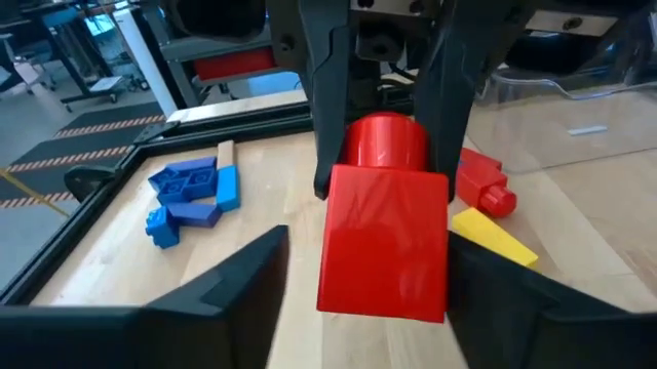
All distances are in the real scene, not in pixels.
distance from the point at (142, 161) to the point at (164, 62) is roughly 6 feet
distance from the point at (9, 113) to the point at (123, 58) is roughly 5 feet
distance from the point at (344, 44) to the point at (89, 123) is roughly 12 feet
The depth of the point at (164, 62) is 7 feet.
